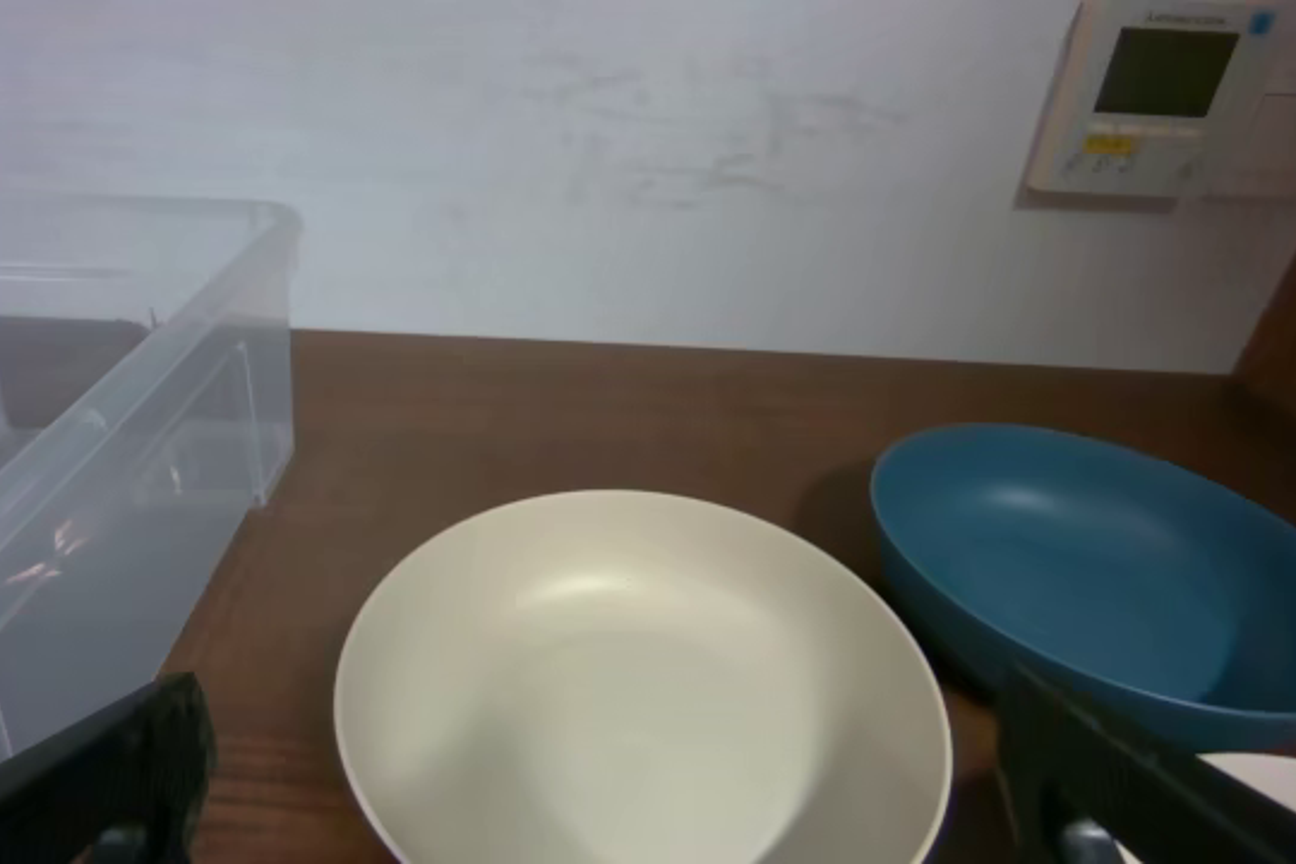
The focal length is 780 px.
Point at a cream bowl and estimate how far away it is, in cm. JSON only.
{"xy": [642, 685], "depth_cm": 31.8}
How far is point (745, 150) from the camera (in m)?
0.552
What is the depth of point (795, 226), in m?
0.580
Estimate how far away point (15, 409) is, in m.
0.450
